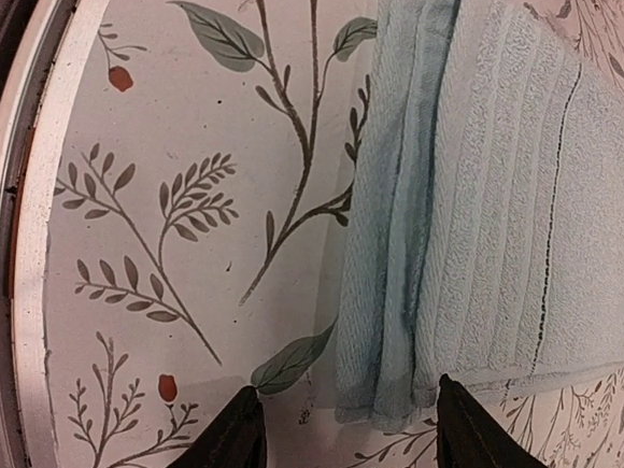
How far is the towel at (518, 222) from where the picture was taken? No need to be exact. Looks like 5 in.
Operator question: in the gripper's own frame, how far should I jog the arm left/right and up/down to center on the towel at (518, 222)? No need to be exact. The gripper should go 3 in to the right and 1 in up.
